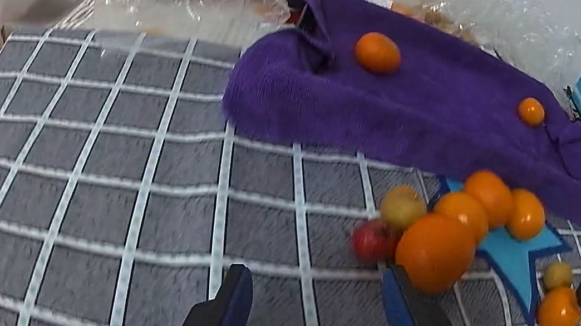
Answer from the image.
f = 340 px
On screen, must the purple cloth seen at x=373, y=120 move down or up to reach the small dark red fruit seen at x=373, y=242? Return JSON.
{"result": "down"}
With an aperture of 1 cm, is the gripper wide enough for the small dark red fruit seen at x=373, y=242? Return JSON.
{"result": false}
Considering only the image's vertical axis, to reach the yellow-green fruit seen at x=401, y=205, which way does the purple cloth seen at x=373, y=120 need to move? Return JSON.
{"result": "down"}
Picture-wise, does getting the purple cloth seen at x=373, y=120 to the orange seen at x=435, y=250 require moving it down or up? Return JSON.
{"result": "down"}
